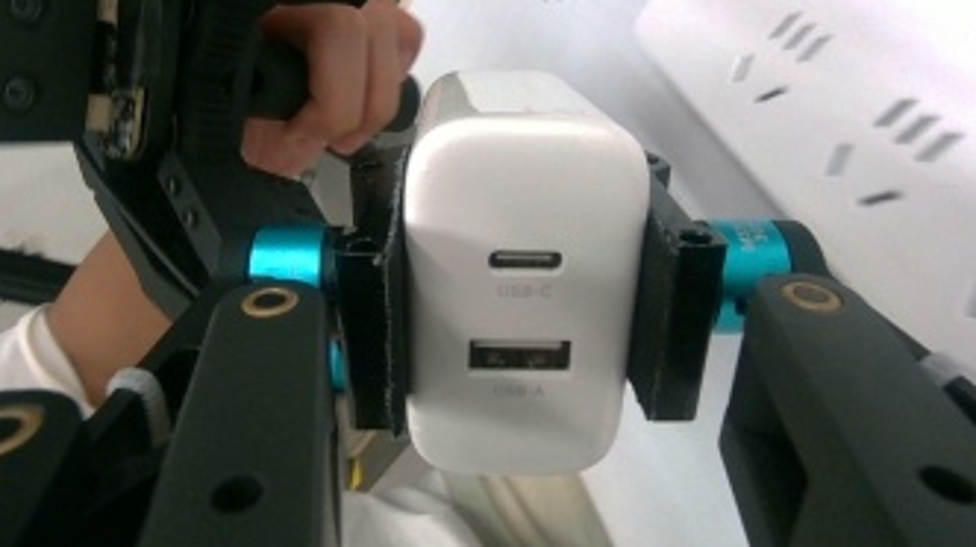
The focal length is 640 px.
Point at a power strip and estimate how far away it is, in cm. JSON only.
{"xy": [892, 30], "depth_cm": 14.3}
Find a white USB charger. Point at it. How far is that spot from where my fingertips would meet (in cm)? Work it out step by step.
Where the fingertips would meet: pixel (502, 269), depth ~ 11.2 cm
White USB charger: pixel (521, 272), depth ~ 8.8 cm
Ahead = object depth - fingertip depth = 8.8 - 11.2 = -2.4 cm
Right of the fingertips ~ 0.1 cm
Down from the fingertips ~ -0.1 cm
Total distance = sqrt(ahead**2 + right**2 + down**2) = sqrt((-2.4)**2 + 0.1**2 + (-0.1)**2) = 2.4 cm
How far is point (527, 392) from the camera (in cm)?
9.5
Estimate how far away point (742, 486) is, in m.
0.075
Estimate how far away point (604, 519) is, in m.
0.206
